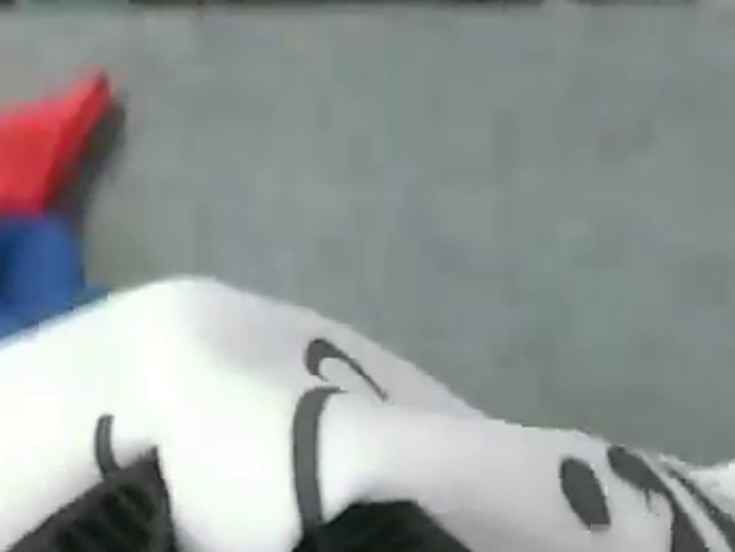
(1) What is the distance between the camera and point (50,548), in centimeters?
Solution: 9.9 cm
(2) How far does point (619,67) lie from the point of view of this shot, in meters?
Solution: 0.437 m
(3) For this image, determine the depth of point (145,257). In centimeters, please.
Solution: 38.2 cm
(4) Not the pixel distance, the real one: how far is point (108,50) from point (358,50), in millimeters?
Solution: 115 mm
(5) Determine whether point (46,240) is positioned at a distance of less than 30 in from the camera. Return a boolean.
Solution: true
